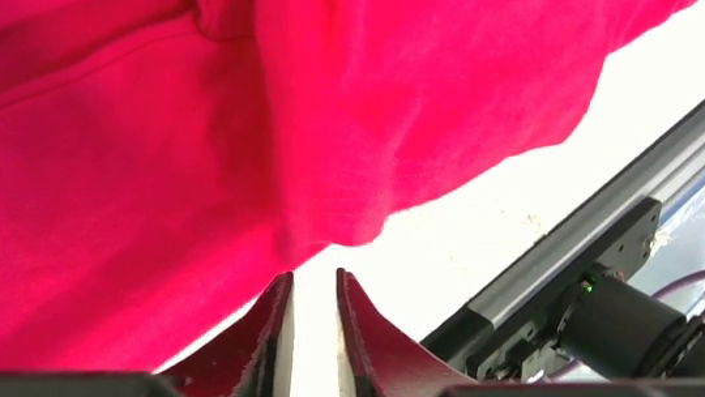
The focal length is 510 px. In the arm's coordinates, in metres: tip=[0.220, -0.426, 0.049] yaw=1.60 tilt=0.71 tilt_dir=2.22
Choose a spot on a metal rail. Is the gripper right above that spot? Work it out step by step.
Metal rail: at (597, 213)
Spot straight below the gripper: (256, 239)
Error right in the picture ~ 0.259 m
Error up in the picture ~ -0.071 m (measured parallel to the ground, though from here the point appears above the landing spot)
Picture right, in the arm's axes = (cos(yaw), sin(yaw)) = (cos(1.60), sin(1.60)) = (-0.029, 1.000)
Picture up, in the arm's axes = (-sin(yaw), cos(yaw)) = (-1.000, -0.029)
Move = error right * picture right + error up * picture up = 0.259 * (-0.029, 1.000) + (-0.071) * (-1.000, -0.029) = (0.063, 0.261) m
Target = tip + move = (0.220, -0.426) + (0.063, 0.261) = (0.283, -0.165) m
Distance to move = sqrt(0.063**2 + 0.261**2) = 0.268 m
Lined up (within 0.02 m)? 0.268 >= 0.02, so no
